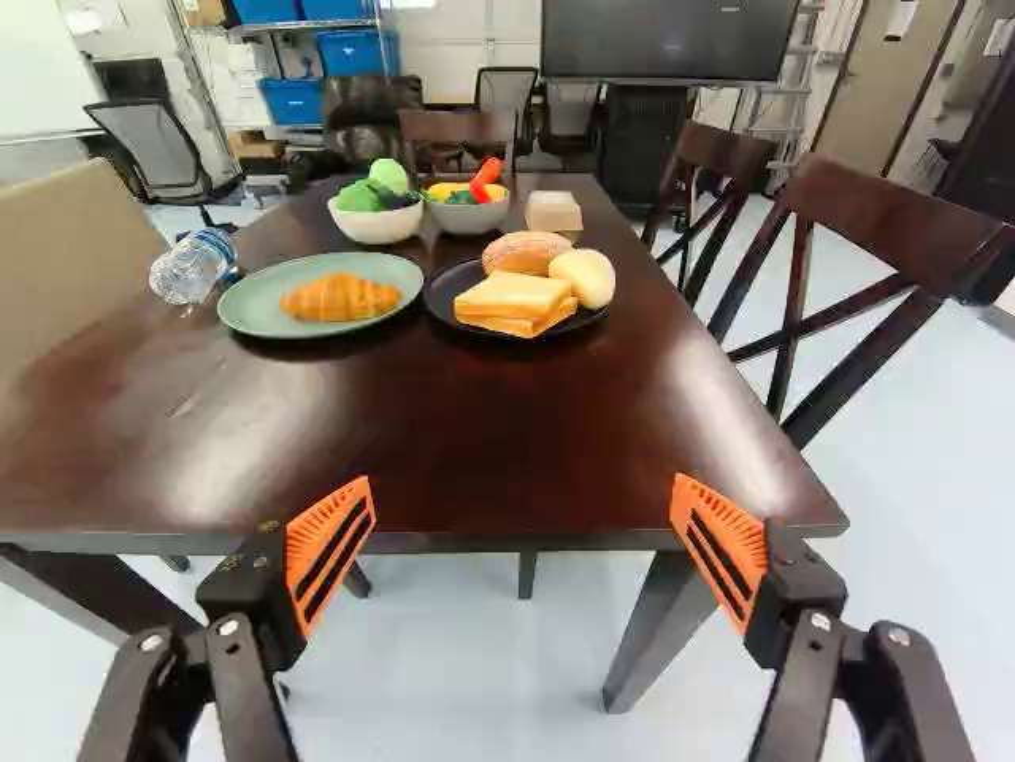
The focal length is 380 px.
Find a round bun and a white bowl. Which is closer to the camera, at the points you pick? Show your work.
Round bun: at (590, 273), depth ~ 47.0 cm
White bowl: at (392, 226), depth ~ 65.0 cm
Comparison: 47.0 < 65.0
Answer: round bun
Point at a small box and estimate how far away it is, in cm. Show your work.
Pixel: (551, 210)
Edges: (527, 205), (581, 219)
Span in pixels = sqrt((581 - 527)**2 + (219 - 205)**2) = 56 px
Real span ~ 9.8 cm
Distance = focal length * real span / span in pixels = 380 * 9.8 / 56 = 66.5 cm
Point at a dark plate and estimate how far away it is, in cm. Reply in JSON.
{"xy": [455, 278], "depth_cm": 55.6}
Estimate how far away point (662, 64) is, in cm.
275.0
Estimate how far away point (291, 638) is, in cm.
11.8
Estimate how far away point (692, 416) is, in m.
0.343
